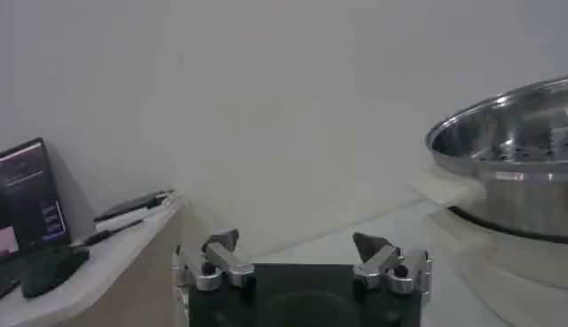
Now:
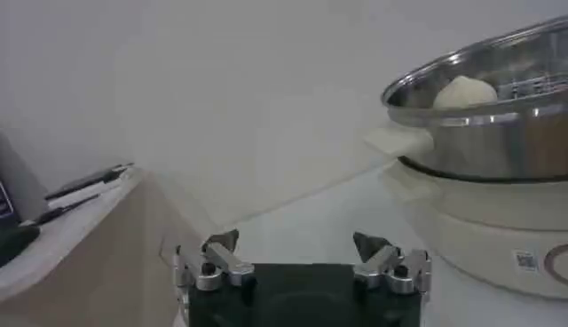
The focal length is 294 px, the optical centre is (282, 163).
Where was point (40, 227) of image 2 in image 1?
[89, 250]
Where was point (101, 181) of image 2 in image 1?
[144, 207]
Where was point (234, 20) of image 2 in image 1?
[277, 59]
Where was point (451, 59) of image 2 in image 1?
[499, 102]
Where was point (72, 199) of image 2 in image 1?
[117, 223]
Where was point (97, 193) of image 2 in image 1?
[140, 218]
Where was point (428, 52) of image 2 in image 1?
[470, 90]
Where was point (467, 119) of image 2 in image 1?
[521, 174]
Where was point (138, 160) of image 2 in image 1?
[180, 186]
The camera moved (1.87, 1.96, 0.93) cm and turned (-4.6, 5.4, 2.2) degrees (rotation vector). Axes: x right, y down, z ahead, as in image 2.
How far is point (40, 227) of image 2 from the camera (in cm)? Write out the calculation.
In image 1: (89, 250)
Lens distortion: small
Without the rotation = (89, 250) rotated by (4.6, -5.4, -2.2) degrees = (55, 238)
Disparity in x = 55 − 40 = 15 px
Pixels from centre = 55 − 282 = -227 px
Depth = (focal length × move right − pixels from centre × move ahead) / disparity = (294 × 1.87 − (-227) × 0.93) / 15 = (549.78 − (-211.11)) / 15 = 760.89 / 15 = 50.7 cm
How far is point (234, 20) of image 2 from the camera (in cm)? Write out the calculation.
In image 1: (277, 59)
Lens distortion: small
Without the rotation = (277, 59) rotated by (4.6, -5.4, -2.2) degrees = (244, 32)
Disparity in y = 32 − 20 = 12 px
Pixels from centre = 32 − 163 = -131 px
Depth = (focal length × move down − pixels from centre × move ahead) / disparity = (294 × 1.96 − (-131) × 0.93) / 12 = (576.24 − (-121.83)) / 12 = 698.07 / 12 = 58.2 cm
